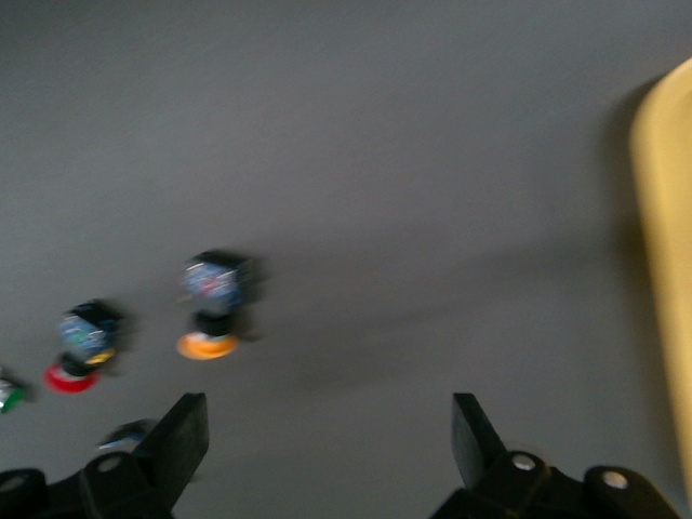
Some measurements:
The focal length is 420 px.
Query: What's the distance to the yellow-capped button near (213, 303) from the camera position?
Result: About 31.6 cm
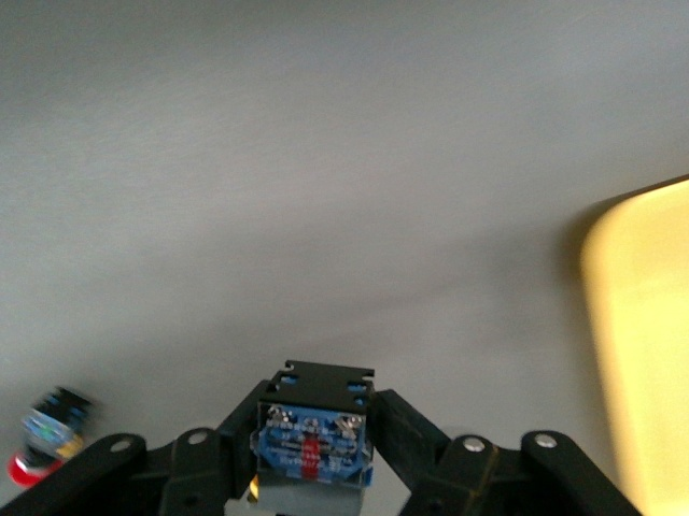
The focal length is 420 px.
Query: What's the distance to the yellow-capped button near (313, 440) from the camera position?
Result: About 12.1 cm
